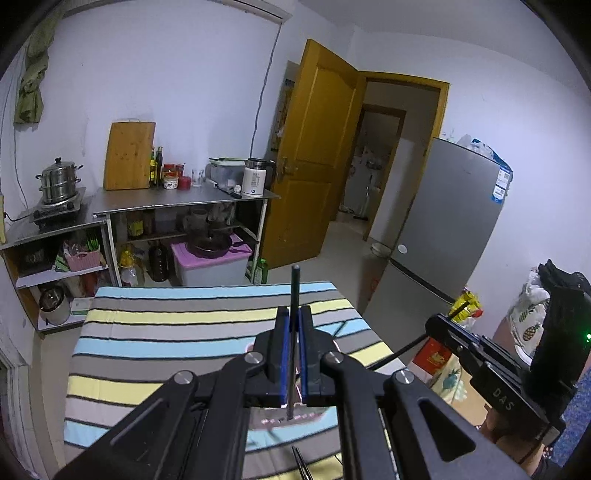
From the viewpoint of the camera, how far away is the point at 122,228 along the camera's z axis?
3.724 ft

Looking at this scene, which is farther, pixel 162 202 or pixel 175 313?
pixel 162 202

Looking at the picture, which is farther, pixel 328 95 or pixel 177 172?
pixel 328 95

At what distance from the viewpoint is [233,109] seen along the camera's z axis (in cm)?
139.1

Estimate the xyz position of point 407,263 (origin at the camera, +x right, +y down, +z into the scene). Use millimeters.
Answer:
(660, 56, 1186)

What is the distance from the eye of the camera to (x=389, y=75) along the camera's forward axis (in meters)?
1.38

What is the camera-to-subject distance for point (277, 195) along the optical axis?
1537 mm

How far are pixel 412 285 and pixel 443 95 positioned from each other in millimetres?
1454

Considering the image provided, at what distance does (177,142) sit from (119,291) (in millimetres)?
1191

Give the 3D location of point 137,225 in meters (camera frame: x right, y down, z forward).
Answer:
(-0.992, -0.183, 1.203)

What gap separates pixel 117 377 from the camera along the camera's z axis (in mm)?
281

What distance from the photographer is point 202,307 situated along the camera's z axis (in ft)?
1.75

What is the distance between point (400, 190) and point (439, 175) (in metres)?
1.92

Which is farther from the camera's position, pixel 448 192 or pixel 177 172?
pixel 177 172

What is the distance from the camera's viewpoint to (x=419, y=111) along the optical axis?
7.076ft

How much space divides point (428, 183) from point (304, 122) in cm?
97.6

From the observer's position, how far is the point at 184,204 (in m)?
1.08

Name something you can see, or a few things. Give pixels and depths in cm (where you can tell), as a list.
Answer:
- yellow door [314,155]: 169.4 cm
- striped tablecloth [166,332]: 42.2 cm
- dark chopstick [294,295]
